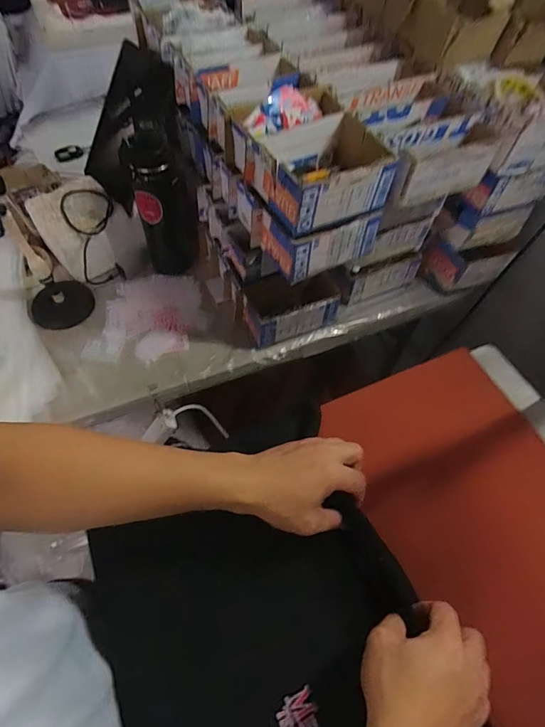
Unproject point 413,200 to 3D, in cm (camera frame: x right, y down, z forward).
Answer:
(20.7, -23.9, 60.5)

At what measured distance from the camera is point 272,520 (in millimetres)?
383

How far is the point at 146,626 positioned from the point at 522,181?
32.44 inches

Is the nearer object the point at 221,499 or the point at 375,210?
the point at 221,499

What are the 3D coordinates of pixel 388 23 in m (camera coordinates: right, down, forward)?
(0.210, -0.618, 0.749)

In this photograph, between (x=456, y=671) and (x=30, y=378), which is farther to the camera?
(x=30, y=378)

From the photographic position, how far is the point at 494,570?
17.58 inches

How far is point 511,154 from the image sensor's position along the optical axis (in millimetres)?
614

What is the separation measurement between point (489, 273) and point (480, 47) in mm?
381

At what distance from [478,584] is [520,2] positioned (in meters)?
0.795

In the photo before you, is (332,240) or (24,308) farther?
(24,308)

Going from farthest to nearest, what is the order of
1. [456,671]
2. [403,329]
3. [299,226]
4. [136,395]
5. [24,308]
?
[403,329], [24,308], [136,395], [299,226], [456,671]

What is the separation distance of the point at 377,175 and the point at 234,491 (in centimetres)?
43.5

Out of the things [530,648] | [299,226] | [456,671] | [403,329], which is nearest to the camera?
[456,671]

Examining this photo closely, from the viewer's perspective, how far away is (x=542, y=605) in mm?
417

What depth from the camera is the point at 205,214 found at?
0.800m

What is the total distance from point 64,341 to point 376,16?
2.729ft

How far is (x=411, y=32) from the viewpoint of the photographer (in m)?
0.669

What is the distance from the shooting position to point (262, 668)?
1.387 ft

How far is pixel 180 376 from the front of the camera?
2.368 ft

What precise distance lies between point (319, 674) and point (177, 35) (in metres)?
0.949

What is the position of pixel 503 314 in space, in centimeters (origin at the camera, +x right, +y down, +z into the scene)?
(46.5, -9.8, 82.9)

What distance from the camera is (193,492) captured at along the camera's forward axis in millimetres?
365
